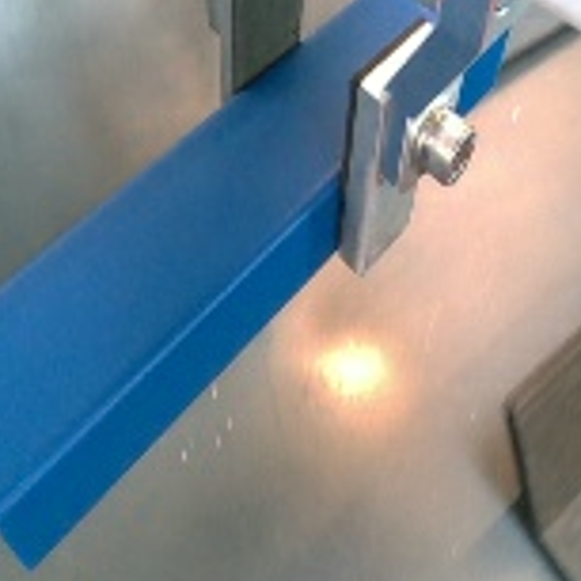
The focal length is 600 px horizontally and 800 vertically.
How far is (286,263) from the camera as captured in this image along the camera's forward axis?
0.455 ft

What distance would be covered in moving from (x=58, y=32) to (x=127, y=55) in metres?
0.027

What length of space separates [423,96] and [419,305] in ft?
0.490

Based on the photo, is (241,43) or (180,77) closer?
(241,43)

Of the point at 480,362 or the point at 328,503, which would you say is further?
the point at 480,362

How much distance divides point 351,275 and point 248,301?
5.62 inches

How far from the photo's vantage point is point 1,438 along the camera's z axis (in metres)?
0.104

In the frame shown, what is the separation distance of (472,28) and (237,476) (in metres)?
0.153

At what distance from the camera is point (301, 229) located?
13.7cm

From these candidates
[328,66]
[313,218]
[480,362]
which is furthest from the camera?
[480,362]

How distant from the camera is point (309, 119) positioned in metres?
0.151

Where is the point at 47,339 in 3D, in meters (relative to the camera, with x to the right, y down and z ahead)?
(-0.048, 0.007, 0.115)

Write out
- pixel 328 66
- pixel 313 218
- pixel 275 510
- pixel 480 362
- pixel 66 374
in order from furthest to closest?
pixel 480 362 → pixel 275 510 → pixel 328 66 → pixel 313 218 → pixel 66 374

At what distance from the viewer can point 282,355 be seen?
250 mm

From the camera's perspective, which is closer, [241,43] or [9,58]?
[241,43]

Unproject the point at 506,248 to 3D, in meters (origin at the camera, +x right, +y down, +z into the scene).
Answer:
(0.102, -0.015, 0.282)

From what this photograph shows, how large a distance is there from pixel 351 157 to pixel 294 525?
0.396 feet

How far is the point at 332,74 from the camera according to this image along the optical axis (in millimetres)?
160

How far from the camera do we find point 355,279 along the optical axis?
0.270 m

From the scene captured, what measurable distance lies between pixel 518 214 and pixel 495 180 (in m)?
0.019

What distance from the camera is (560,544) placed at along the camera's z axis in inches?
8.24

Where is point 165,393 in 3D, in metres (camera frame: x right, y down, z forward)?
(-0.026, 0.016, 0.121)

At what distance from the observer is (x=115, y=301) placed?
0.120m
